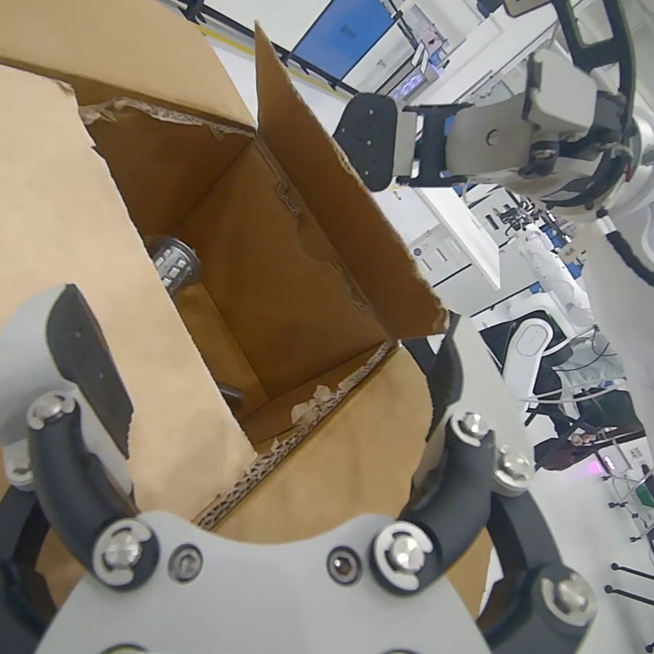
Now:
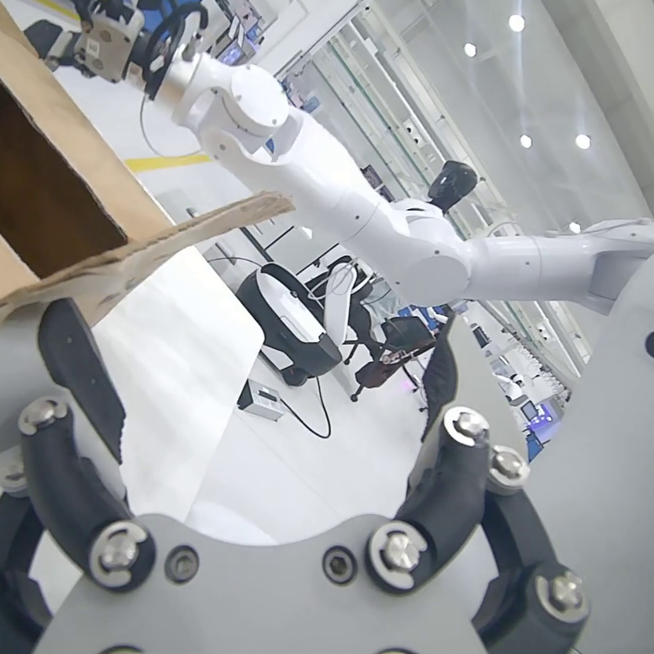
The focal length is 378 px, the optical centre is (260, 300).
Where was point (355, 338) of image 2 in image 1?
[537, 407]
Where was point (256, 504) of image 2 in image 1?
hidden
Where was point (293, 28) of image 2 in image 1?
[483, 48]
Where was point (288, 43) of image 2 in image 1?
[476, 64]
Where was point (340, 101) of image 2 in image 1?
hidden
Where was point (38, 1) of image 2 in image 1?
[242, 51]
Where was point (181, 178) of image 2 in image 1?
hidden
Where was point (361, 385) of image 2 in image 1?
[539, 464]
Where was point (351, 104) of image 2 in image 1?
hidden
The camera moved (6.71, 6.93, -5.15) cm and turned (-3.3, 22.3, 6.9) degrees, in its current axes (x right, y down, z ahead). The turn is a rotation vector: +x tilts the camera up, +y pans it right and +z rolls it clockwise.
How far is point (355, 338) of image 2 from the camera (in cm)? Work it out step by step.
Same point in image 1: (537, 407)
Lens distortion: too large to triangulate
Depth ≈ 269.6 cm
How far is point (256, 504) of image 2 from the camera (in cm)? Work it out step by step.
Same point in image 1: hidden, so can't triangulate
Depth ≈ 131.8 cm
